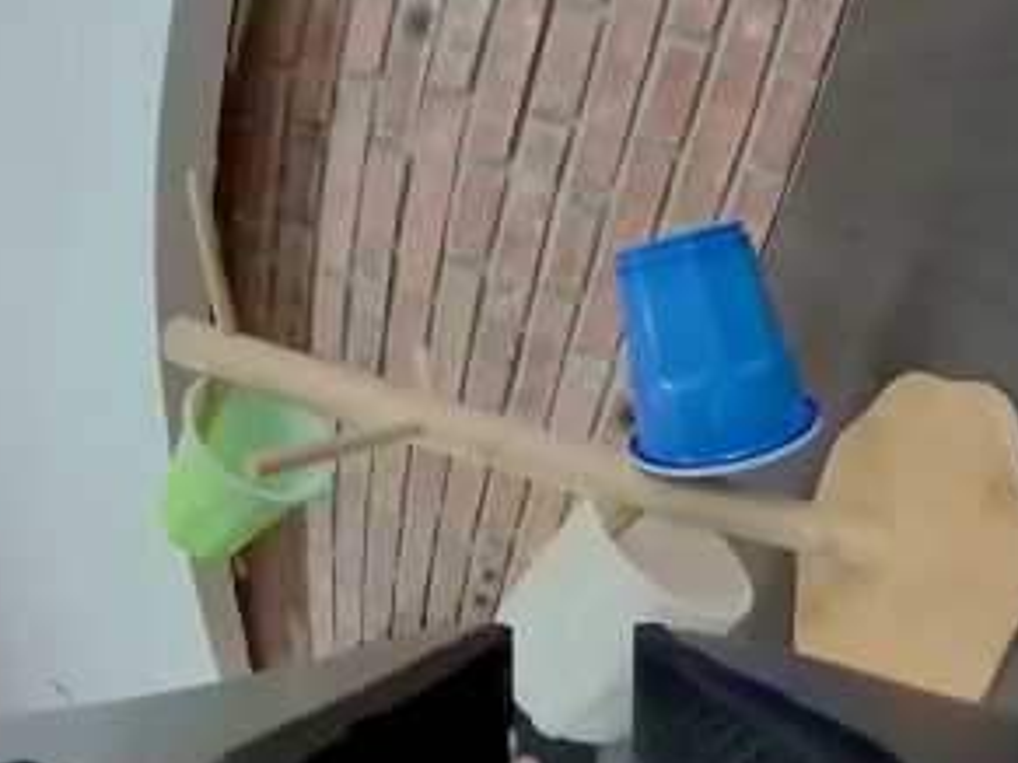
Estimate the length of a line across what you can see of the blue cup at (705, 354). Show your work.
True size ~ 8.0 cm
Opposite edges: (674, 237), (736, 471)
Size in pixels = sqrt((736 - 674)**2 + (471 - 237)**2) = 242 px
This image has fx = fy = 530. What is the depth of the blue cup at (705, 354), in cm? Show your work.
Depth = focal length * true size / size in pixels = 530 * 8.0 / 242 = 17.5 cm
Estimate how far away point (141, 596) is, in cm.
81.1
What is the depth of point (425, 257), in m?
0.630
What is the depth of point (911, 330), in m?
0.256
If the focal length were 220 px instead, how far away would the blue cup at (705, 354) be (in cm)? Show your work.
Depth = focal length * true size / size in pixels = 220 * 8.0 / 242 = 7.3 cm
